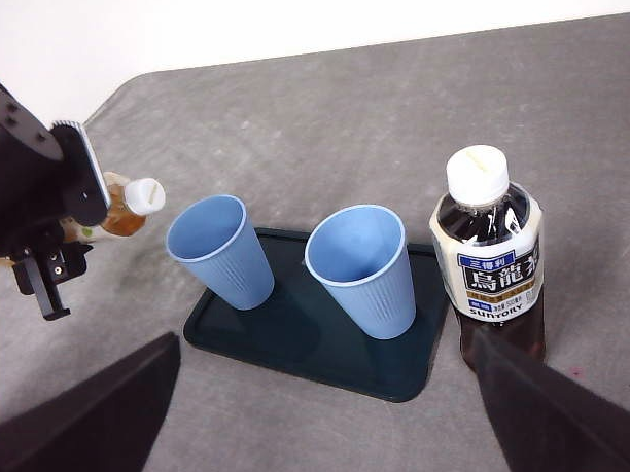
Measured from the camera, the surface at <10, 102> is 0.283 meters away.
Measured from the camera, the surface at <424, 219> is 0.498 meters away.
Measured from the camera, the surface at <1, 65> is 1.147 meters away.
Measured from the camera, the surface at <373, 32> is 0.764 meters away.
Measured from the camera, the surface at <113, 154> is 0.824 meters away.
